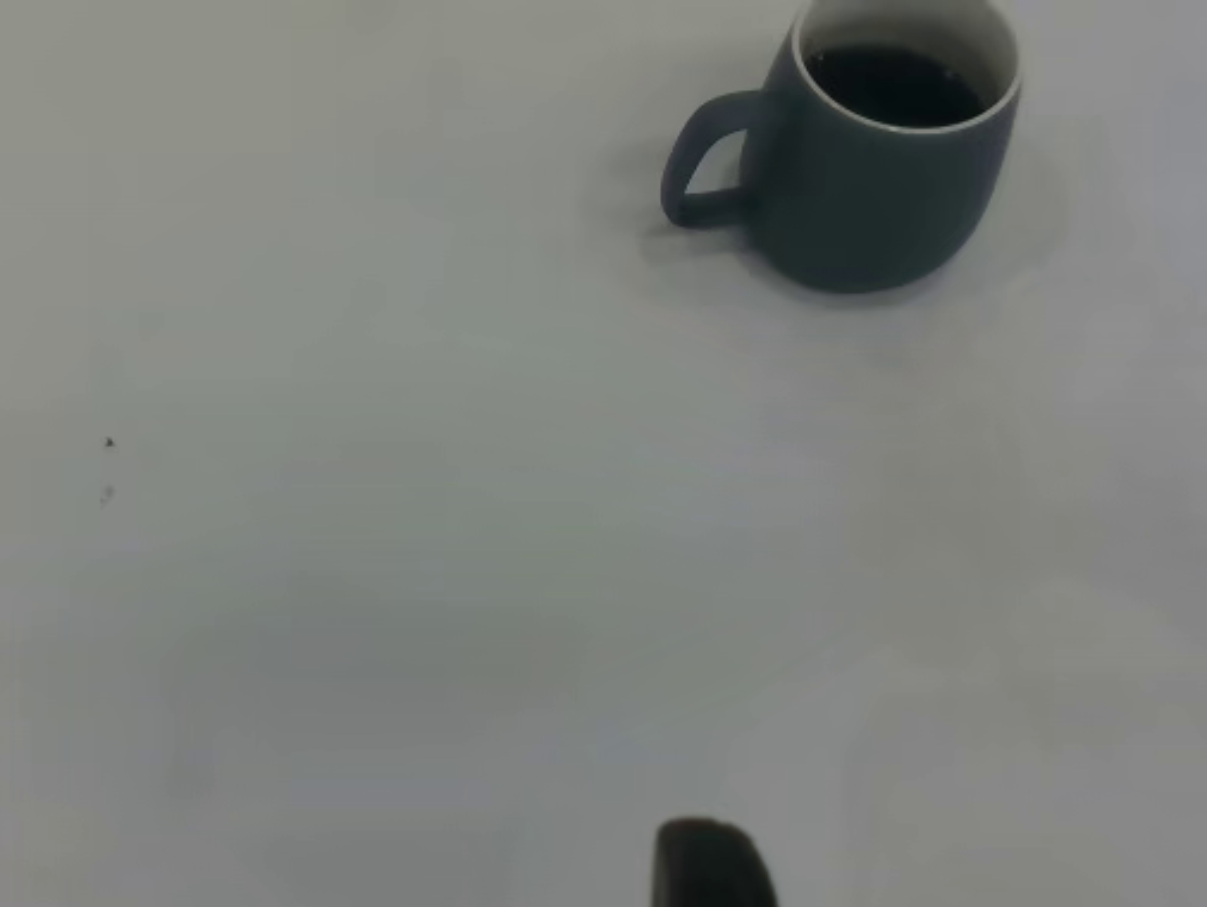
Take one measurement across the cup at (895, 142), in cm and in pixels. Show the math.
True size ≈ 9.2 cm
Edge pixels: (766, 82), (993, 188)
Apparent size = √((993 − 766)² + (188 − 82)²) = 251 px
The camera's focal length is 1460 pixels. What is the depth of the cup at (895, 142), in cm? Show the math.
Depth = focal length × true size ÷ apparent size = 1460 × 9.2 ÷ 251 = 53.5 cm
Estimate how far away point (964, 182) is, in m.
0.521
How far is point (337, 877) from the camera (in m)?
0.478
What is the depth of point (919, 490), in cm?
53.8
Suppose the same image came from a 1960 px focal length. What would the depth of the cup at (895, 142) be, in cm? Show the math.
Depth = focal length × true size ÷ apparent size = 1960 × 9.2 ÷ 251 = 71.8 cm
